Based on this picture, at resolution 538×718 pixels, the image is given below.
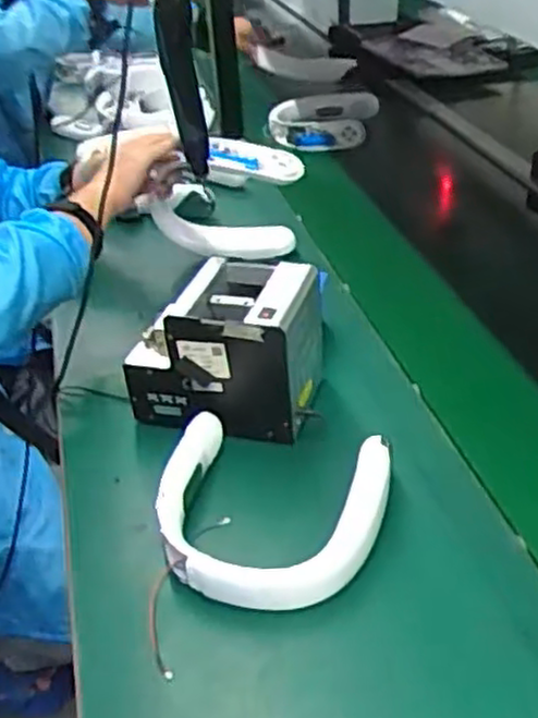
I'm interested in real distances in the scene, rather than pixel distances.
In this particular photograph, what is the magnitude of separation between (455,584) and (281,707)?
0.609 ft

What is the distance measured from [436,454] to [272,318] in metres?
0.23

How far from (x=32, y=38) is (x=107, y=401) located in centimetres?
79.2

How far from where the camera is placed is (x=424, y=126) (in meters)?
2.48

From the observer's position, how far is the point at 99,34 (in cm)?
145.1

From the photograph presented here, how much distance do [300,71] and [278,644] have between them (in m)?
1.45

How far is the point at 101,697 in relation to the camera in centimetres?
60.5

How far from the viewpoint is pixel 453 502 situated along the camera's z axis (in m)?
0.77

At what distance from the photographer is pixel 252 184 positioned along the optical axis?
140.6 cm

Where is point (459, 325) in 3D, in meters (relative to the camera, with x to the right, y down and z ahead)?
(0.261, -0.046, 1.092)

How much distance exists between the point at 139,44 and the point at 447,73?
2.460ft

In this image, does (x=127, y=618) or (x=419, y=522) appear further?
(x=419, y=522)

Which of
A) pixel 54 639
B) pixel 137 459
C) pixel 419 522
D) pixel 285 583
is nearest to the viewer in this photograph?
pixel 285 583

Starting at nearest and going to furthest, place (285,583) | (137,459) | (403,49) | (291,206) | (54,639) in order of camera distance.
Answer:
(285,583), (137,459), (54,639), (291,206), (403,49)

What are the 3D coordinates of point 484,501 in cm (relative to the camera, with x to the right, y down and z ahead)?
(20.9, 13.9, 76.2)

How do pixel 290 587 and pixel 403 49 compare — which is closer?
pixel 290 587

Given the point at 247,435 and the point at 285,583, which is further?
the point at 247,435

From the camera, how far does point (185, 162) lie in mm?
1050

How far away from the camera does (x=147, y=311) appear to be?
1.08 m

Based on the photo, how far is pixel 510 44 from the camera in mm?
1984

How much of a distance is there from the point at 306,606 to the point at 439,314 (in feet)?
1.88

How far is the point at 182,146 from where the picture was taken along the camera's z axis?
1.02 meters

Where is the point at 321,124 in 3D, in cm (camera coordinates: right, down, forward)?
(10.3, -45.3, 157.5)
